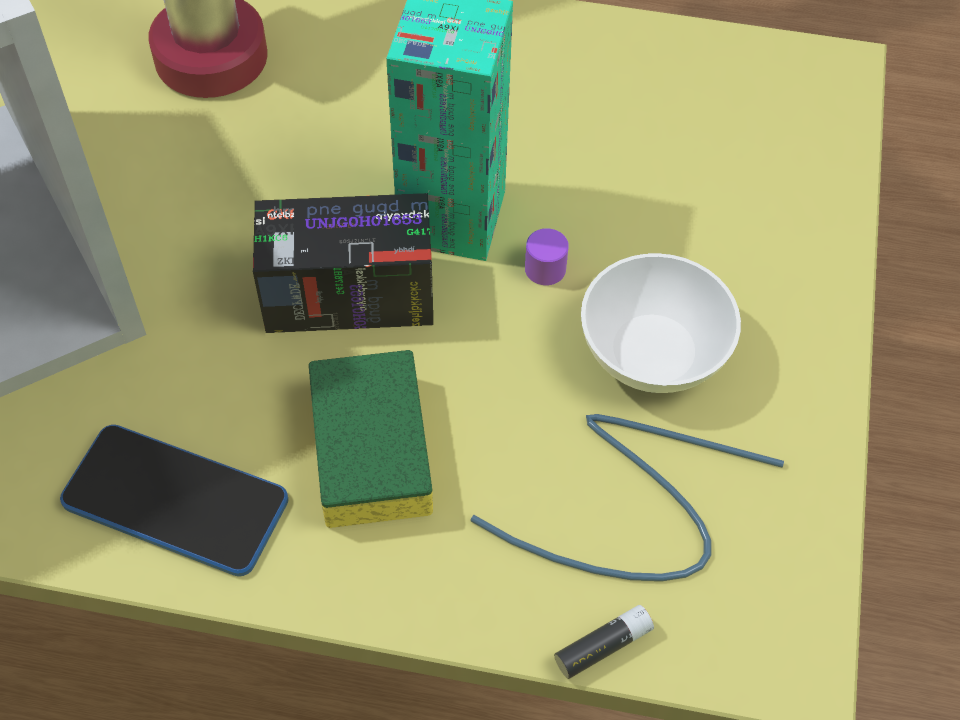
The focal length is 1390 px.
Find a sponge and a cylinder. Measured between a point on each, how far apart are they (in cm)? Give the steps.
Sponge: pixel (370, 439), depth ≈ 93.4 cm
Cylinder: pixel (546, 256), depth ≈ 102.6 cm
Offset across the image ≈ 17.9 cm
Depth offset = 102.6 − 93.4 = 9.2 cm
Distance = √(offset across the image² + depth offset²) = √(17.9² + 9.2²) = 20.1 cm
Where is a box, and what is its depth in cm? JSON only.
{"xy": [452, 116], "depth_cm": 93.3}
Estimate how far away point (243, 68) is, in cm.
113.4
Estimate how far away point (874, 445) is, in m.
1.69
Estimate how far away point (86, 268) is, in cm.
103.4
